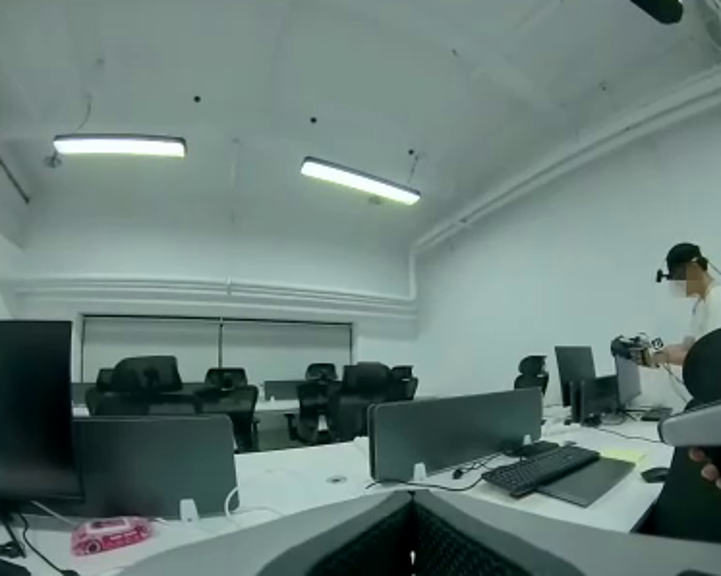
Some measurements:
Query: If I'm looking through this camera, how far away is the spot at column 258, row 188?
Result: That's 371.3 cm.
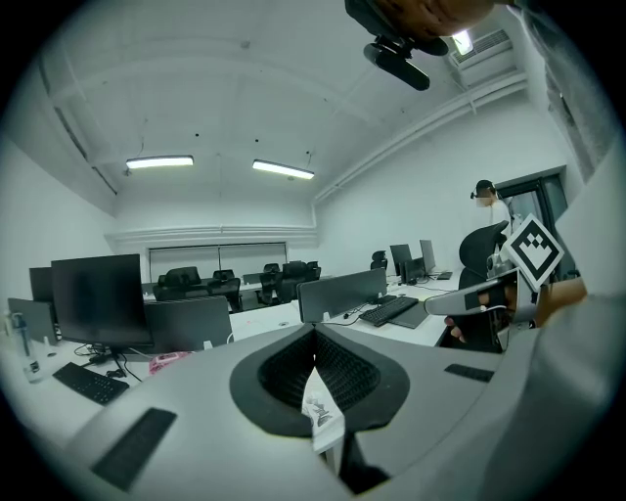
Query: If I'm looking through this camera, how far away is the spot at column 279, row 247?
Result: That's 432.3 cm.
